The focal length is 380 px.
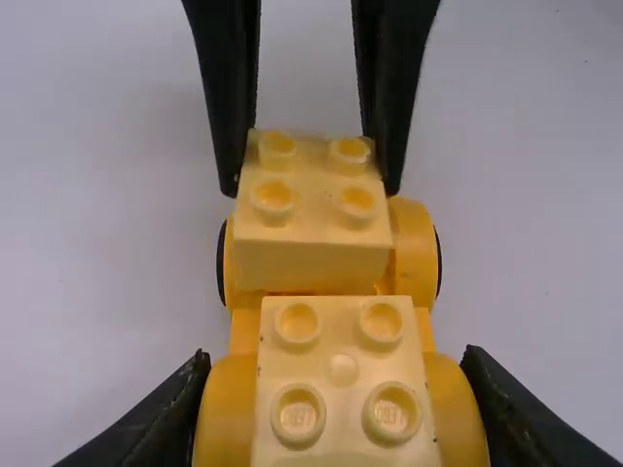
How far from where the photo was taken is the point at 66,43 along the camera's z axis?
215mm

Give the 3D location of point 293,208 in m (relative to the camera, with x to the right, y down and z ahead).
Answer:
(-0.006, -0.006, 0.079)

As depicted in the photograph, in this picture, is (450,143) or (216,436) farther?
(450,143)

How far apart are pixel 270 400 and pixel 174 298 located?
0.07m

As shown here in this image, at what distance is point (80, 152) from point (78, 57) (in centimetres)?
8.2

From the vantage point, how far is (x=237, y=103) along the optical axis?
0.268 feet

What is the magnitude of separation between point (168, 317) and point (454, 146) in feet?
0.45

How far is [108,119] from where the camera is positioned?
17.5 cm

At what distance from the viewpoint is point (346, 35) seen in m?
0.23

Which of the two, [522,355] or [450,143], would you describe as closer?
[522,355]

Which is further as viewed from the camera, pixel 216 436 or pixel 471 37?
pixel 471 37

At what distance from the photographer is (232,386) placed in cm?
7.3

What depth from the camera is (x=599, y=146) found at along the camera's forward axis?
0.17m

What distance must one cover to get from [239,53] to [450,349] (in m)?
0.10

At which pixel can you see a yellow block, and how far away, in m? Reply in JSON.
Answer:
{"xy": [309, 263], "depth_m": 0.081}

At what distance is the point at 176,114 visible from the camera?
179mm

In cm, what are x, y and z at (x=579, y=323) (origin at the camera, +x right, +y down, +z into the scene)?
(8.4, 2.8, 12.1)

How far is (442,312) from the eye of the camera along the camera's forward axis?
4.80 inches
